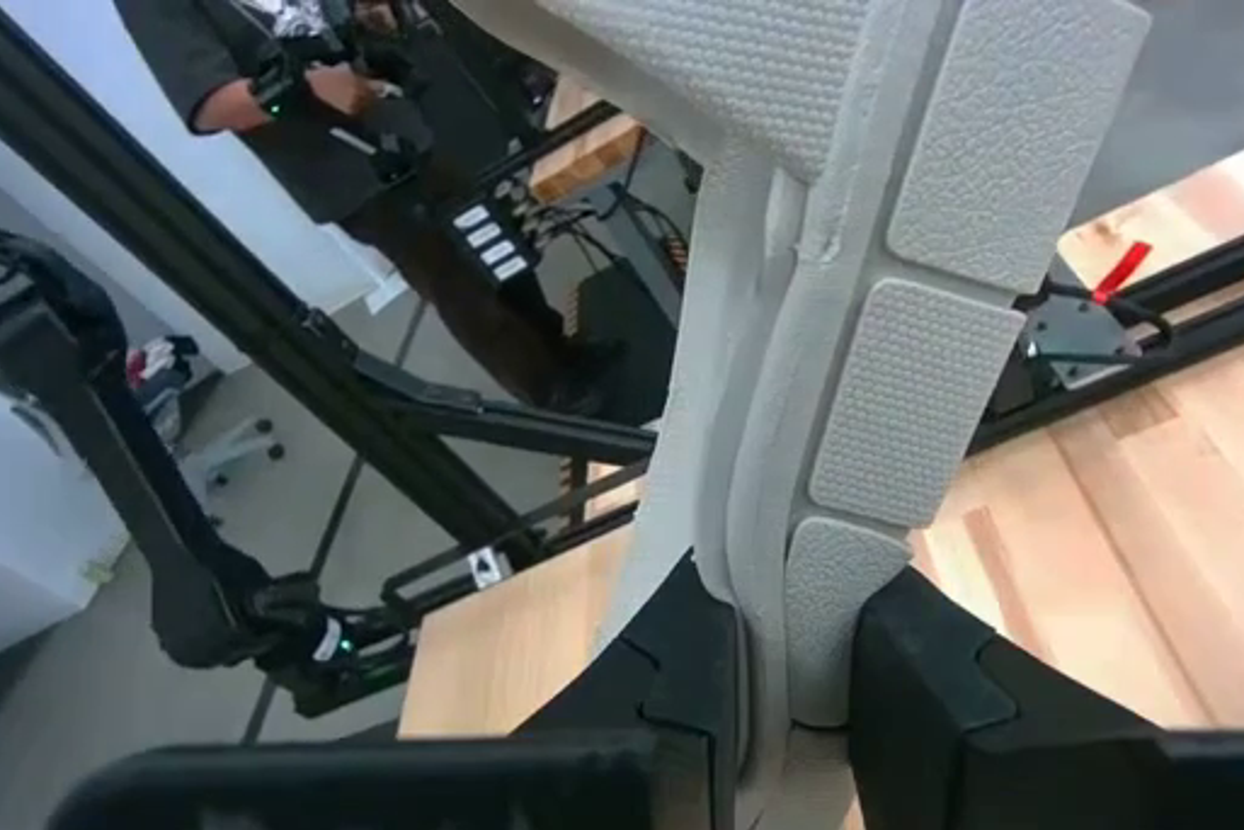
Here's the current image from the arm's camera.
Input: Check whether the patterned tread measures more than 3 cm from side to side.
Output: No
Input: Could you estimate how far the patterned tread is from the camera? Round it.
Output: 8 cm or so.
